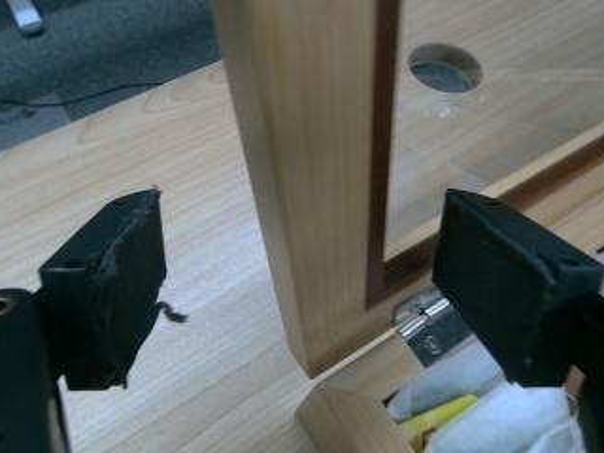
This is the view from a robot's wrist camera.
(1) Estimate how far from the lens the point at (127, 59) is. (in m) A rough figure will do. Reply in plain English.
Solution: 1.21 m, roughly.
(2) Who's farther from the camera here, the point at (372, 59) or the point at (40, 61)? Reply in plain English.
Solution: I think the point at (40, 61).
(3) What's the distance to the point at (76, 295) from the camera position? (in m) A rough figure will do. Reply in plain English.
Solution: It's 0.07 m away.
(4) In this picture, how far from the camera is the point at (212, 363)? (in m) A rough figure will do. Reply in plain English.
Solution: Roughly 0.18 m.
